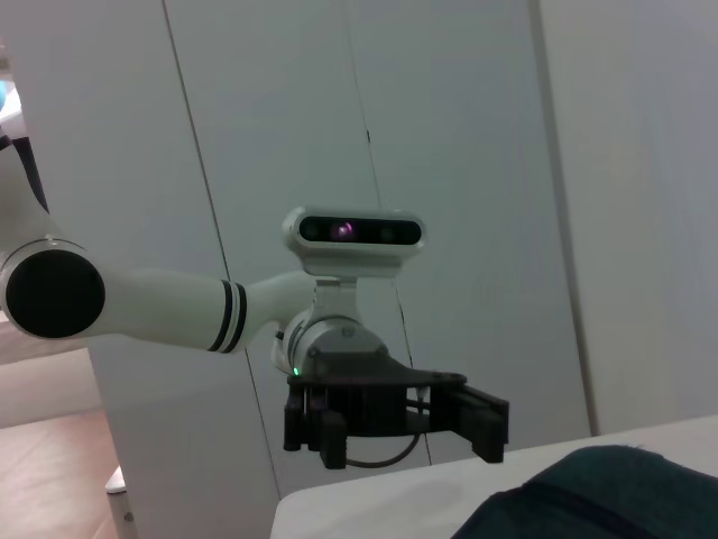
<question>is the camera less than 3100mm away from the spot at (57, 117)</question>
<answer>Yes.</answer>
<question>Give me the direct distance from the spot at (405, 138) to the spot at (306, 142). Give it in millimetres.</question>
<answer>Straight line: 226mm.</answer>
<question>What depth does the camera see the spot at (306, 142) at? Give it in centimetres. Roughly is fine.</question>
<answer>Roughly 155cm.</answer>
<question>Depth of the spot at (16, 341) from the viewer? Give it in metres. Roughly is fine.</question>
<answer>4.95m from the camera.</answer>
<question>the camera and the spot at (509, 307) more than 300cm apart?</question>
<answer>No.</answer>
